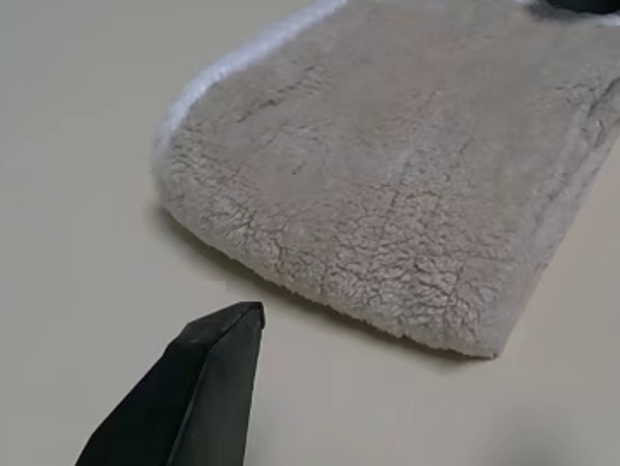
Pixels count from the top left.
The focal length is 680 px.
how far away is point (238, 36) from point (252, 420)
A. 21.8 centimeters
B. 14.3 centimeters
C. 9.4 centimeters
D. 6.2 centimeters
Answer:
A
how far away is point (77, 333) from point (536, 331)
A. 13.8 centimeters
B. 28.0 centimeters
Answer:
A
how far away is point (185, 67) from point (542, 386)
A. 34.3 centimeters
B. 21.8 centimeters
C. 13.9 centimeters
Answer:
B
